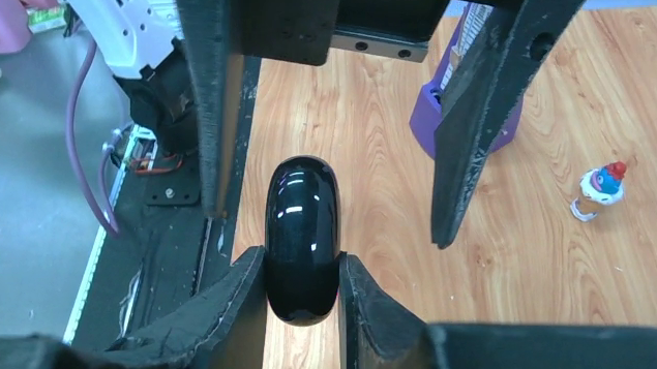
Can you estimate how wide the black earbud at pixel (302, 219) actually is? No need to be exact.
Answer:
Around 2 cm
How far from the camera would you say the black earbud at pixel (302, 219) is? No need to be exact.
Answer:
Around 13 cm
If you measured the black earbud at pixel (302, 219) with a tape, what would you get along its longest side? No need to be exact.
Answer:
Around 5 cm
